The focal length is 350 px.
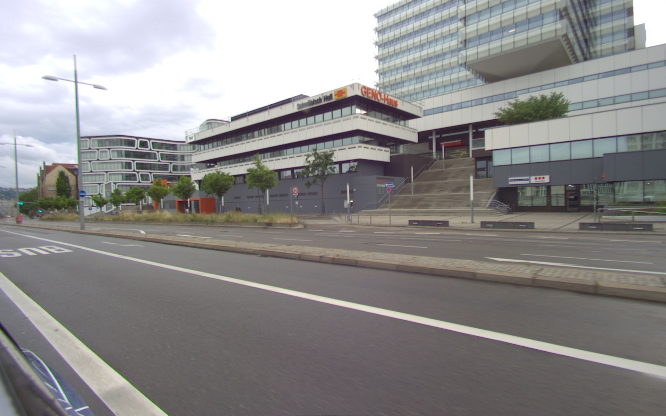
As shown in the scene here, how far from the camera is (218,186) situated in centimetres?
3954

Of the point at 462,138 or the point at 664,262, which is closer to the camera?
the point at 664,262

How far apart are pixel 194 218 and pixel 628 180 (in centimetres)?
4155

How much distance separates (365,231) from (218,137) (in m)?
58.3

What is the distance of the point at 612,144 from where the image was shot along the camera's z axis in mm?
32502

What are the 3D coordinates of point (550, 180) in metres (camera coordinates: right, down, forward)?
(22.99, -2.62, 35.75)

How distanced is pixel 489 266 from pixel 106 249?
42.4 ft

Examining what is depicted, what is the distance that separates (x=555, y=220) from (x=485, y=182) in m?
18.6

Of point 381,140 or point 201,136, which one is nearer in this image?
point 381,140

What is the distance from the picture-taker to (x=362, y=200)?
48097 millimetres

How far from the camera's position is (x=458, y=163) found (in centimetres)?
5587

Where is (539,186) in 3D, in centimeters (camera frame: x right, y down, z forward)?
(2303, -217, 3771)

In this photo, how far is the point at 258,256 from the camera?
10.4m

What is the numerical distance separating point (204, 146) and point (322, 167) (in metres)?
40.4

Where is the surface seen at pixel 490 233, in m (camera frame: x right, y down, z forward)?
(8.80, 1.37, 18.71)

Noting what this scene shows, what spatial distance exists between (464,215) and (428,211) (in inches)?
172

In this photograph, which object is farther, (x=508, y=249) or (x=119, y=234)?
(x=119, y=234)

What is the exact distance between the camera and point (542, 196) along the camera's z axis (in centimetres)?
3780

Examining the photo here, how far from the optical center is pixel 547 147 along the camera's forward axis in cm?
3603

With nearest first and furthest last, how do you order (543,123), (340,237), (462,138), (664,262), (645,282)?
1. (645,282)
2. (664,262)
3. (340,237)
4. (543,123)
5. (462,138)

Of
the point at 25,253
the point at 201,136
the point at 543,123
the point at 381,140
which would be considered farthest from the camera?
the point at 201,136

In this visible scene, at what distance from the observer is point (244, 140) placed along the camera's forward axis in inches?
2547

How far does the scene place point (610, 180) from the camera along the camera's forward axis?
96.3 ft
